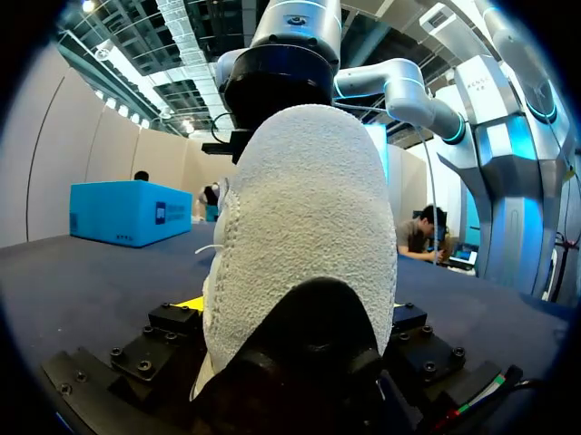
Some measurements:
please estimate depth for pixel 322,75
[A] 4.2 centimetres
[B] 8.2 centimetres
[B] 8.2 centimetres
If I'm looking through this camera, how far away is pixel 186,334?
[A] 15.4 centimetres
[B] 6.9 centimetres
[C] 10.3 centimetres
[B] 6.9 centimetres
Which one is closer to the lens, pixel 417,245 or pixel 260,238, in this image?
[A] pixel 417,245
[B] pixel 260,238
[B] pixel 260,238
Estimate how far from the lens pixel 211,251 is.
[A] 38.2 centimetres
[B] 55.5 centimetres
[A] 38.2 centimetres
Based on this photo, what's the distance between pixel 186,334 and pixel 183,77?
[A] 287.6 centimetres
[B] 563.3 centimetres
[B] 563.3 centimetres
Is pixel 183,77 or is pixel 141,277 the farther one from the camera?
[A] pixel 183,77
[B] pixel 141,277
[A] pixel 183,77
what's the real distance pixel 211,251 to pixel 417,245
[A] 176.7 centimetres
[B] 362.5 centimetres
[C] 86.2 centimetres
[A] 176.7 centimetres
